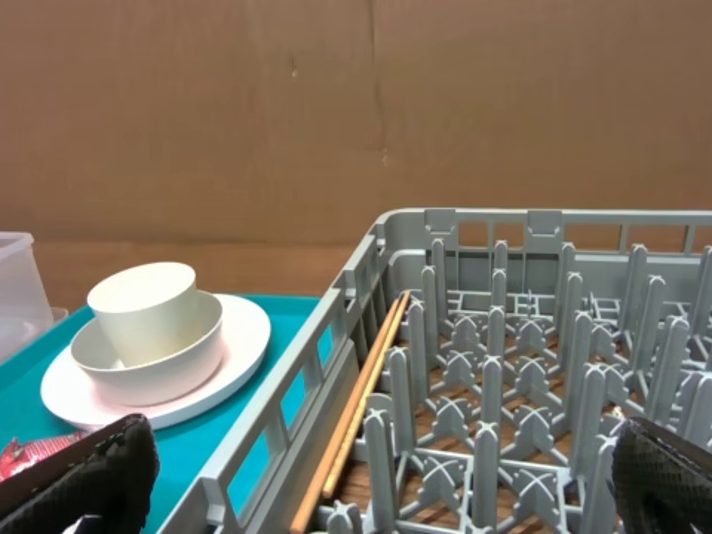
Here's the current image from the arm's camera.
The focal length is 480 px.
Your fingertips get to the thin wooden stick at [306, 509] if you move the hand 4.2 centimeters left, 15.6 centimeters down and 10.8 centimeters forward.
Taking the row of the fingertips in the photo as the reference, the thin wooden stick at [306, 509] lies below it.
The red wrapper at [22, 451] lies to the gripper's left.
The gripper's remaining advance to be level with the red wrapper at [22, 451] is 16.1 centimeters.
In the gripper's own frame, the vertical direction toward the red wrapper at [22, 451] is down.
